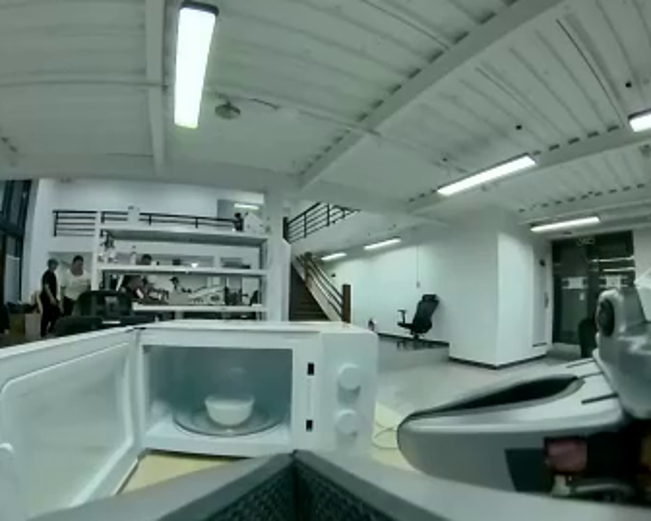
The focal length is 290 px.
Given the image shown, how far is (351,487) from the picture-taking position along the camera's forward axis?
0.223 ft

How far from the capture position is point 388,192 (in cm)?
471.9

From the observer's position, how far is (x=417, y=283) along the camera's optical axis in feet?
18.319

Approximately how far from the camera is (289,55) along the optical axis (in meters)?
2.054

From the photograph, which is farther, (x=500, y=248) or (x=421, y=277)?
(x=421, y=277)

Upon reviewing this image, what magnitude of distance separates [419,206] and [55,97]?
493.4 centimetres

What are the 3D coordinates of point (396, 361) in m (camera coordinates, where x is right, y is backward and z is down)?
(1.236, -4.767, 1.690)

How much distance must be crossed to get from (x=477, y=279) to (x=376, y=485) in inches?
214.57

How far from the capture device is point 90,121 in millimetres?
2351

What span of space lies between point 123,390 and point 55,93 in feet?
9.937

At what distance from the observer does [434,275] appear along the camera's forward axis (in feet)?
17.783

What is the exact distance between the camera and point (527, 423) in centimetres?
8.7

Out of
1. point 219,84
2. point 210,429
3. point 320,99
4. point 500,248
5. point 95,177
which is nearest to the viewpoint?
point 210,429

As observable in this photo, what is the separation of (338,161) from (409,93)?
49.75 inches

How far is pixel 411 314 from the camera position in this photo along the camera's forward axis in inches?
215.02

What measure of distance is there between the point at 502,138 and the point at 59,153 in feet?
17.088

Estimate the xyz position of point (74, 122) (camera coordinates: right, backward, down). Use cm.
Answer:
(-247.7, -229.7, -152.6)

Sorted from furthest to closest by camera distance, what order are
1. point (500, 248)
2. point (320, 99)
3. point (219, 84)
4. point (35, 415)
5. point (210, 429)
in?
point (500, 248)
point (320, 99)
point (219, 84)
point (210, 429)
point (35, 415)

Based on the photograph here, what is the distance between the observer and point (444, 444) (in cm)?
10.9

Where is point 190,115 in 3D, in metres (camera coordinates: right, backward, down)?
(-1.025, -2.106, -1.185)

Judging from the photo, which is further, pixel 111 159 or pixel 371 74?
pixel 111 159

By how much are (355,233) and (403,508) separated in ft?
18.741

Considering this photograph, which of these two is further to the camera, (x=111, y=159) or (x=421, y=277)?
(x=421, y=277)
